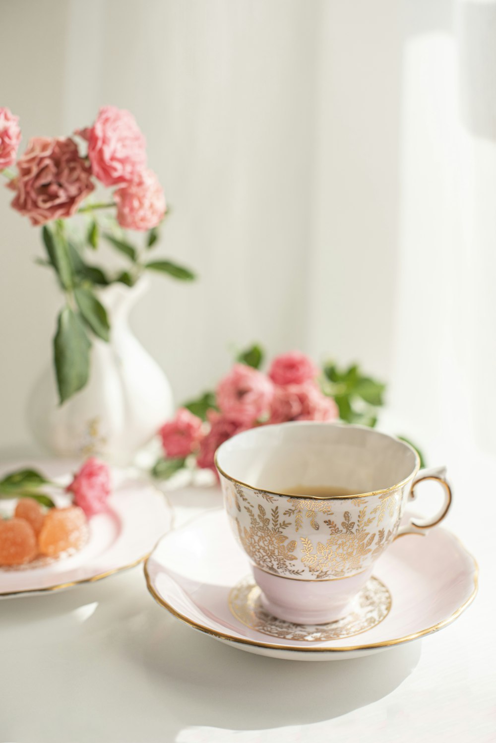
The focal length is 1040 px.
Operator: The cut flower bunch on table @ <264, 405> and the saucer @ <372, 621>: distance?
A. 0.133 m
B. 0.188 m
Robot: B.
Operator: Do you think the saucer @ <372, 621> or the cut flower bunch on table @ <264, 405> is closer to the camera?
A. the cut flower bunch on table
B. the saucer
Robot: B.
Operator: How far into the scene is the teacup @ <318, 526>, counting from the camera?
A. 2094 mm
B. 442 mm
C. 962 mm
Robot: B.
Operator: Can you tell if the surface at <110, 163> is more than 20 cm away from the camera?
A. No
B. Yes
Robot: B.
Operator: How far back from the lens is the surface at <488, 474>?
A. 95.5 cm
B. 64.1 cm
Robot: B.
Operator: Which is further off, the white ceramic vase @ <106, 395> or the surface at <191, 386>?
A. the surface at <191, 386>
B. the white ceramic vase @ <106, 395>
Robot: A.
